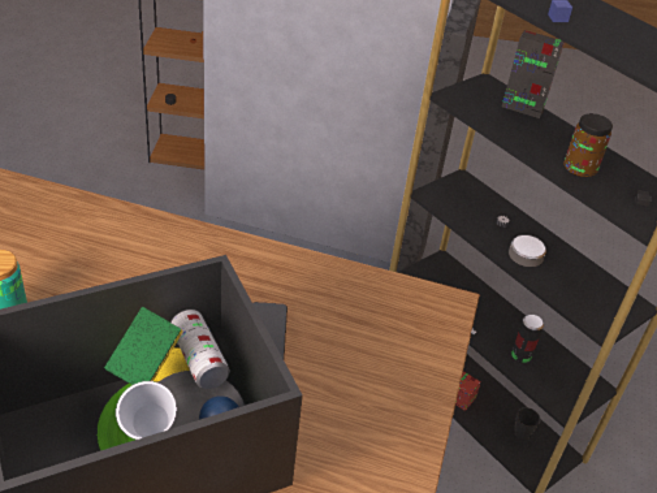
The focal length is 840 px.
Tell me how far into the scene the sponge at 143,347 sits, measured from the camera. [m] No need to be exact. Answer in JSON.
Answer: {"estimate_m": 1.2}
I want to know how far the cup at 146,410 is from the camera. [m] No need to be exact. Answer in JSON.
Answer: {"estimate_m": 1.2}
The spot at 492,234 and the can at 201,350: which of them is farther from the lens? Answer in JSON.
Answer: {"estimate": "spot at 492,234"}
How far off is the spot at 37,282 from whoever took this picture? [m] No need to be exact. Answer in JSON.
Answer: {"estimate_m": 1.6}
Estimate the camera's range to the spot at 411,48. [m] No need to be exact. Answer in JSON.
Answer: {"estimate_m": 2.4}
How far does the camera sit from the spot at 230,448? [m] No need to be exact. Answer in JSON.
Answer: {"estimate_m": 1.2}
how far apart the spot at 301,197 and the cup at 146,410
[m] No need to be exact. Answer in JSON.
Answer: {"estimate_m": 1.7}
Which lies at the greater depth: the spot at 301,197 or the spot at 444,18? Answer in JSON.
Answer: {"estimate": "spot at 301,197"}
